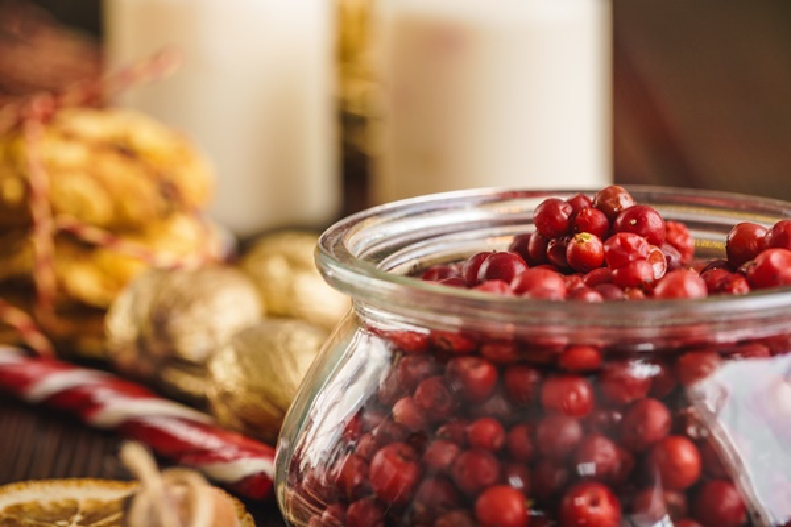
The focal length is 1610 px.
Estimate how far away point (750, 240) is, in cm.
31.8
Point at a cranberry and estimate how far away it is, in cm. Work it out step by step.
Location: (394, 473)
Opposite edges: (390, 502), (398, 443)
Size in pixels = sqrt((398 - 390)**2 + (502 - 443)**2) = 60 px
Real size ~ 1.1 cm
Depth = focal length * real size / size in pixels = 1610 * 1.1 / 60 = 29.5 cm
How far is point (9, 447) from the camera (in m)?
0.426
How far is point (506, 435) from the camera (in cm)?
28.8
